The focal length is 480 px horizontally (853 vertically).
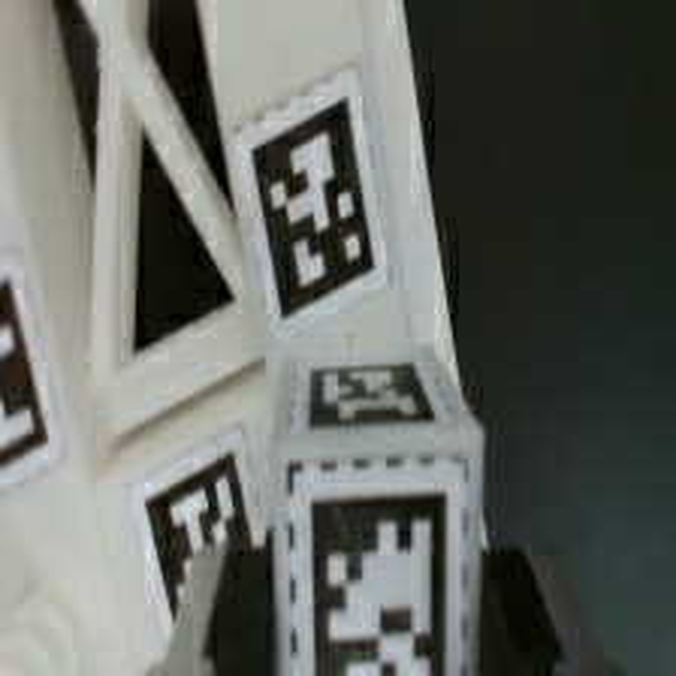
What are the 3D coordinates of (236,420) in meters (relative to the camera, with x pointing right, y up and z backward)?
(-0.023, -0.011, -0.104)

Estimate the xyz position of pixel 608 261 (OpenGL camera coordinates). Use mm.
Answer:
(102, 16, -184)

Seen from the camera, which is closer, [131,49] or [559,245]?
[131,49]

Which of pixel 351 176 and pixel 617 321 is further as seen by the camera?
pixel 617 321

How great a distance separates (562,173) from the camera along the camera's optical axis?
0.179 metres

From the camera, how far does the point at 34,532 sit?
104 millimetres

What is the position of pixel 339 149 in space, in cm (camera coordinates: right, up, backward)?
(-0.1, 2.1, -9.8)

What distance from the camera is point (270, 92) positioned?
0.096 meters

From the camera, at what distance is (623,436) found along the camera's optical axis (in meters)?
0.189

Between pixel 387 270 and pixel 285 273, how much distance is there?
22mm

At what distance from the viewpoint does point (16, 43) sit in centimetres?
9.6

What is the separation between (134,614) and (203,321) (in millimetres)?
40

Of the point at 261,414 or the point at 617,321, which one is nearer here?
the point at 261,414

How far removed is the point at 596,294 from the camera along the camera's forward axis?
0.185m

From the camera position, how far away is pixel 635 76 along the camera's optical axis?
0.574 ft

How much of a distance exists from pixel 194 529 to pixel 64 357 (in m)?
0.034

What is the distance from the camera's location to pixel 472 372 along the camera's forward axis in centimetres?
18.2

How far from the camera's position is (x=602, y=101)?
0.176m
